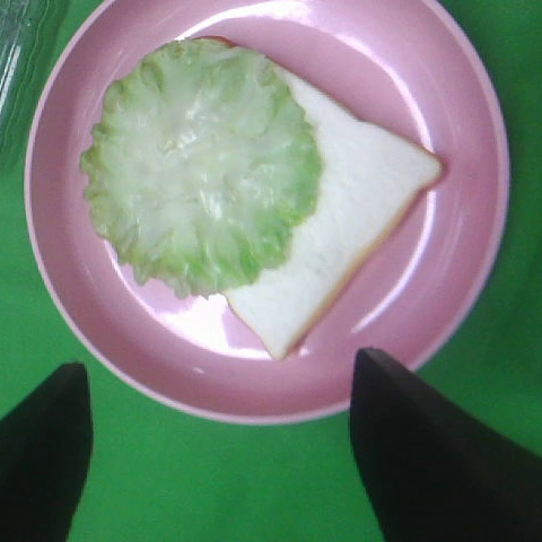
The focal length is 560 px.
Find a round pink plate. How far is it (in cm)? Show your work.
Position in the image: (394, 59)
Endpoints: (26, 211), (505, 211)
Apparent size = 505 − 26 = 479 px
Real size ≈ 20.6 cm
Depth = focal length × real size / apparent size = 560 × 20.6 / 479 = 24.1 cm
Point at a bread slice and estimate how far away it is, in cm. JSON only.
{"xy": [376, 172], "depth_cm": 23.2}
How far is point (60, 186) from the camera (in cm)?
28.2
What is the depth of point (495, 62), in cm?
23.8
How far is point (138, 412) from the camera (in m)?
0.29
